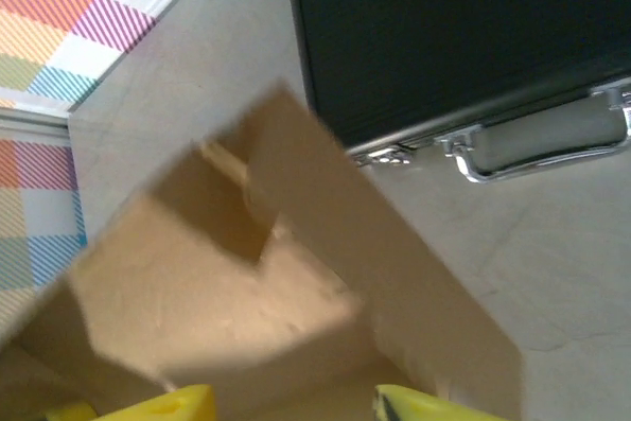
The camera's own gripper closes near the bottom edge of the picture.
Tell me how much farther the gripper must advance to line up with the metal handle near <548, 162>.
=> About 0.206 metres
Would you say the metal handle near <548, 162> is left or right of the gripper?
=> Right
